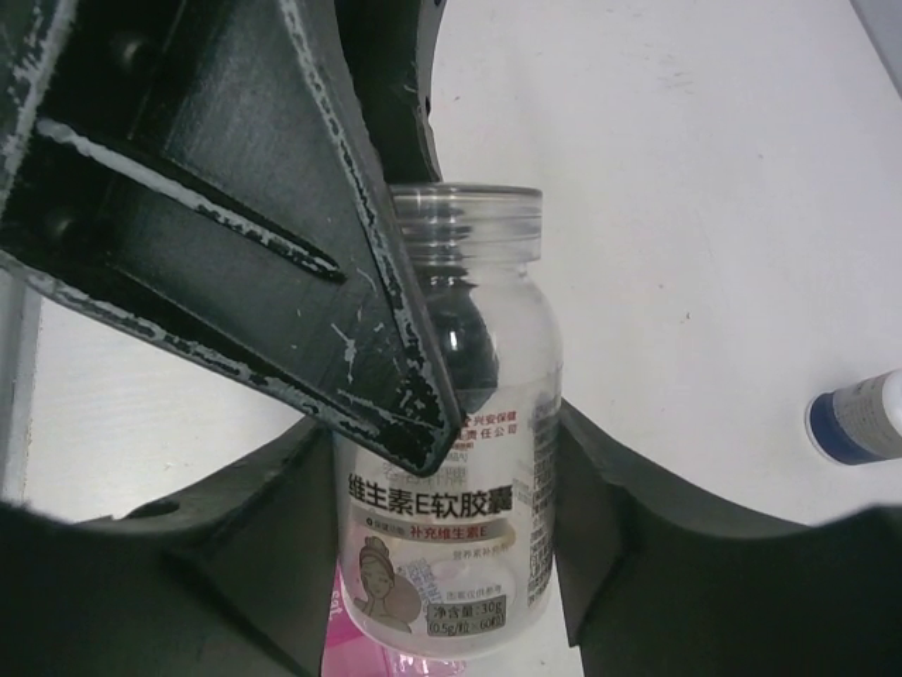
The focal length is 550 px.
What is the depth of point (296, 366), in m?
0.095
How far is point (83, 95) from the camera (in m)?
0.083
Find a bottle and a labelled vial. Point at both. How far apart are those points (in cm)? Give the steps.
Bottle: pixel (446, 550), depth ~ 10.4 cm
Labelled vial: pixel (853, 422), depth ~ 33.4 cm
Difference across the image ~ 24.8 cm
Depth difference = 33.4 - 10.4 = 23.0 cm
Total distance = sqrt(difference across the image**2 + depth difference**2) = sqrt(24.8**2 + 23.0**2) = 33.8 cm
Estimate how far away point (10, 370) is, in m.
0.302
